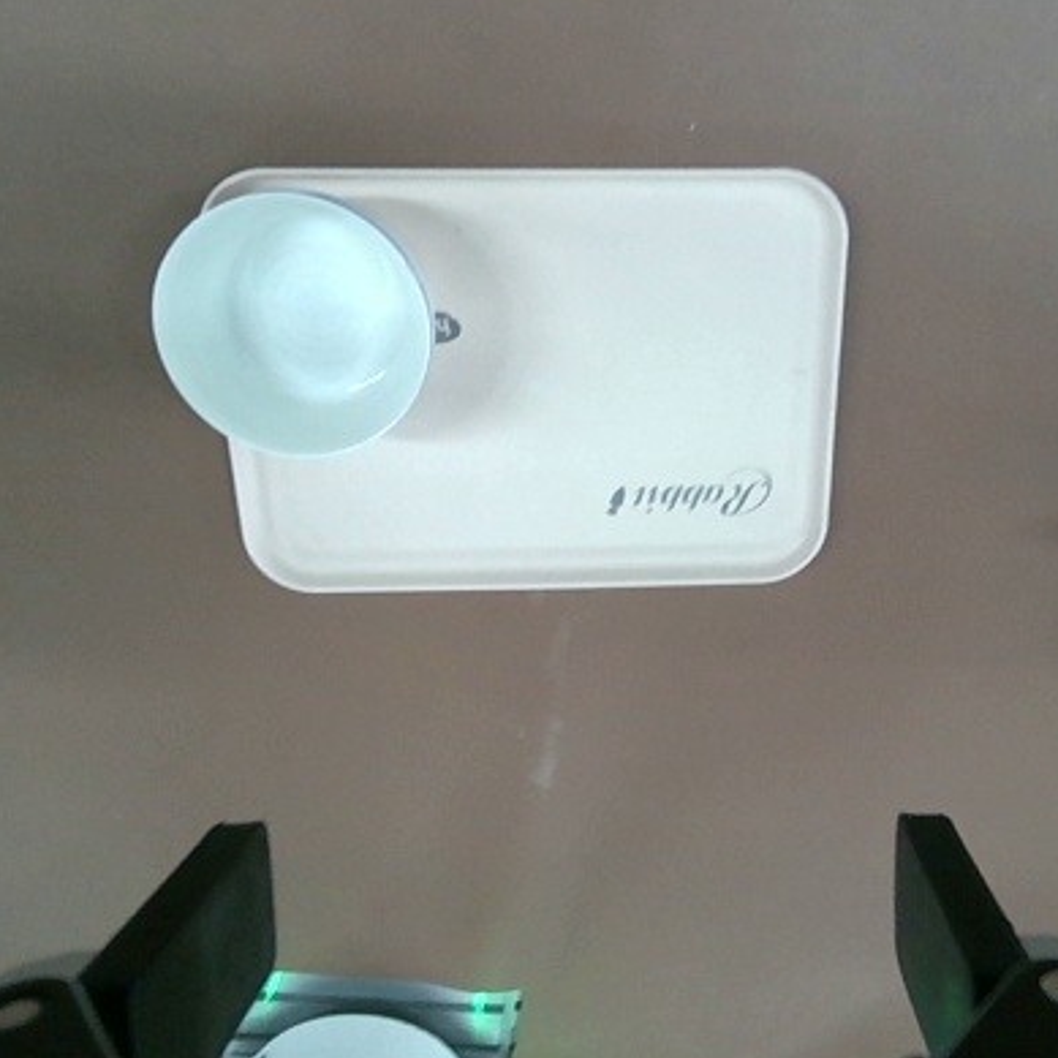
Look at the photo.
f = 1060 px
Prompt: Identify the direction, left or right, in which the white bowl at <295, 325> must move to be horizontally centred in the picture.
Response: right

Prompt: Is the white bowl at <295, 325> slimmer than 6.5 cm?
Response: no

